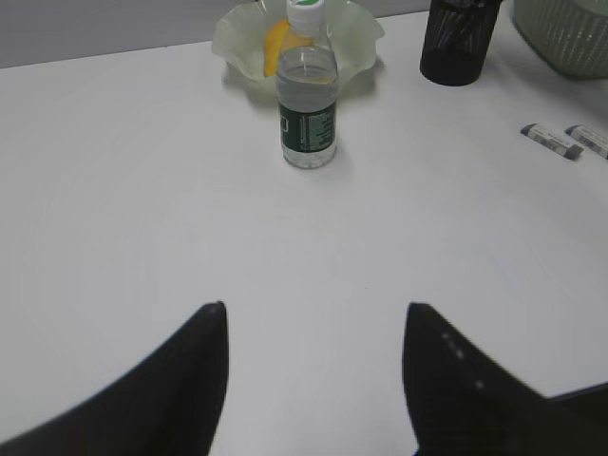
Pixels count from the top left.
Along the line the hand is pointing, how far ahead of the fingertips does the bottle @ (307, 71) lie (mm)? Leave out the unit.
337
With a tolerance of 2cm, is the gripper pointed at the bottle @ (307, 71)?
no
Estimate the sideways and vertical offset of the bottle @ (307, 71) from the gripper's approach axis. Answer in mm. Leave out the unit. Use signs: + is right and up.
-2, 39
